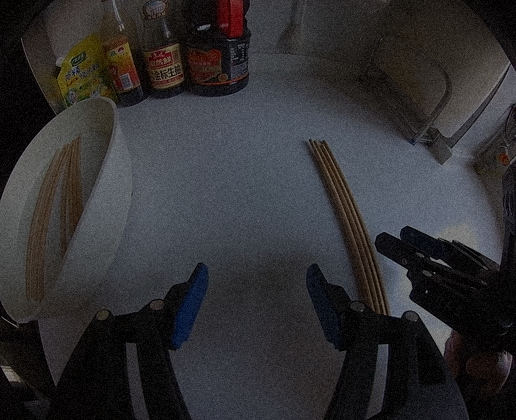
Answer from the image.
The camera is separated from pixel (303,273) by 6.9 inches.
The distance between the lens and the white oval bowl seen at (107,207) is 4.9 inches.
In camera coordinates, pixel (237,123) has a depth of 9.7 inches.
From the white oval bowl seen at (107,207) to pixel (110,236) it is 1.1 inches.
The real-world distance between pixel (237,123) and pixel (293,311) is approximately 9.2 inches.
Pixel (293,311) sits 6.3 inches from the camera.
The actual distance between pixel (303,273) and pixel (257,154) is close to 5.6 inches.
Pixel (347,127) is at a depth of 10.4 inches.
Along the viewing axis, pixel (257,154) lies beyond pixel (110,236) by 3.5 inches.
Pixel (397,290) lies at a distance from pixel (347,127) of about 9.5 inches.
